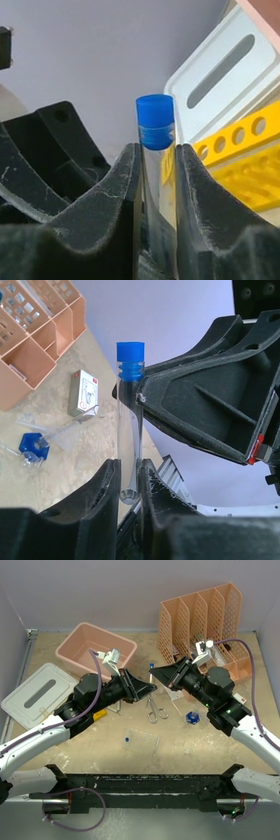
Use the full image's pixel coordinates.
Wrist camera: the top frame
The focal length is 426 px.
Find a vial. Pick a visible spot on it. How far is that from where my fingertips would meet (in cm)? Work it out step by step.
Where the fingertips would meet: pixel (159, 152), depth ≈ 15.0 cm
Vial: pixel (154, 124), depth ≈ 14.0 cm
Forward = object depth - fingertip depth = 14.0 - 15.0 = -1.0 cm
Right of the fingertips ≈ -0.1 cm
Down from the fingertips ≈ -1.0 cm
Distance = sqrt(forward^2 + right^2 + down^2) = sqrt((-1.0)^2 + (-0.1)^2 + (-1.0)^2) = 1.4 cm
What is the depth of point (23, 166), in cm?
18.9
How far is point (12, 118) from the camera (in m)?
0.23
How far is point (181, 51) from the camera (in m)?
0.84
